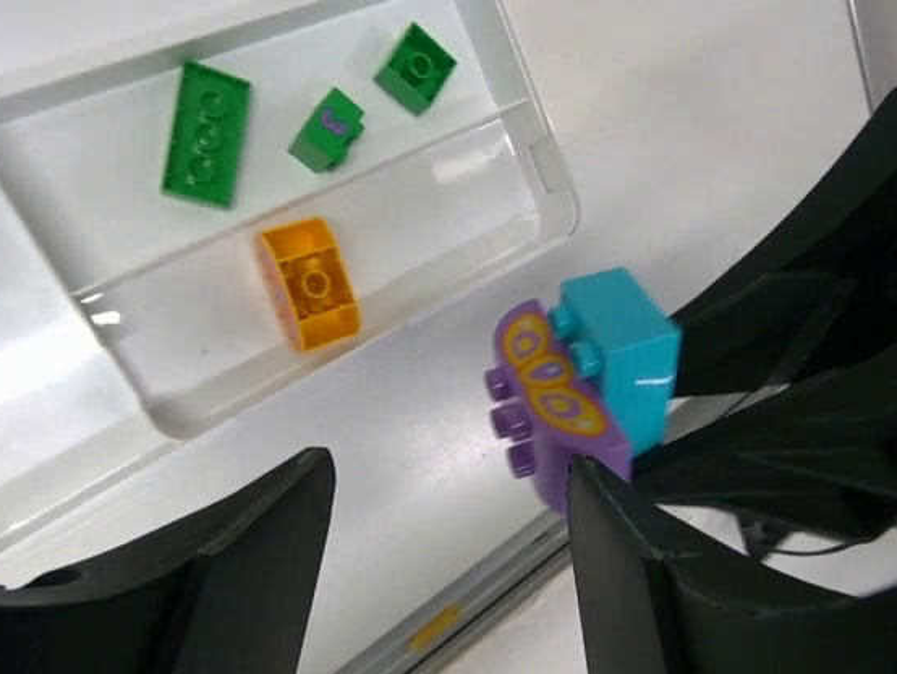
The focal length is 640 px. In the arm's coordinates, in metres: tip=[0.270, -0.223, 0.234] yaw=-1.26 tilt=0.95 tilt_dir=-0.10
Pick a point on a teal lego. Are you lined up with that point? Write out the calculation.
Teal lego: at (622, 344)
Going straight down, the gripper lands at: (262, 409)
Offset right in the picture ~ 0.044 m
Offset up in the picture ~ 0.029 m
Picture right, in the arm's axes = (cos(yaw), sin(yaw)) = (cos(-1.26), sin(-1.26)) = (0.306, -0.952)
Picture up, in the arm's axes = (-sin(yaw), cos(yaw)) = (0.952, 0.306)
Move = offset right * picture right + offset up * picture up = 0.044 * (0.306, -0.952) + 0.029 * (0.952, 0.306) = (0.041, -0.033) m
New position = tip + move = (0.270, -0.223) + (0.041, -0.033) = (0.311, -0.256) m
Distance to move = sqrt(0.041**2 + (-0.033)**2) = 0.053 m
Lined up (within 0.02 m)? 0.053 >= 0.02, so no
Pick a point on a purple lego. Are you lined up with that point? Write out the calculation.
Purple lego: at (557, 420)
Going straight down, the gripper lands at: (262, 409)
Offset right in the picture ~ 0.032 m
Offset up in the picture ~ 0.010 m
Picture right, in the arm's axes = (cos(yaw), sin(yaw)) = (cos(-1.26), sin(-1.26)) = (0.306, -0.952)
Picture up, in the arm's axes = (-sin(yaw), cos(yaw)) = (0.952, 0.306)
Move = offset right * picture right + offset up * picture up = 0.032 * (0.306, -0.952) + 0.010 * (0.952, 0.306) = (0.019, -0.027) m
New position = tip + move = (0.270, -0.223) + (0.019, -0.027) = (0.289, -0.250) m
Distance to move = sqrt(0.019**2 + (-0.027)**2) = 0.033 m
Lined up (within 0.02 m)? 0.033 >= 0.02, so no
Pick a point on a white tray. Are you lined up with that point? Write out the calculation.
White tray: at (68, 238)
Going straight down, the gripper lands at: (262, 409)
Offset right in the picture ~ -0.088 m
Offset up in the picture ~ 0.082 m
Picture right, in the arm's axes = (cos(yaw), sin(yaw)) = (cos(-1.26), sin(-1.26)) = (0.306, -0.952)
Picture up, in the arm's axes = (-sin(yaw), cos(yaw)) = (0.952, 0.306)
Move = offset right * picture right + offset up * picture up = -0.088 * (0.306, -0.952) + 0.082 * (0.952, 0.306) = (0.051, 0.109) m
New position = tip + move = (0.270, -0.223) + (0.051, 0.109) = (0.321, -0.114) m
Distance to move = sqrt(0.051**2 + 0.109**2) = 0.120 m
Lined up (within 0.02 m)? 0.120 >= 0.02, so no
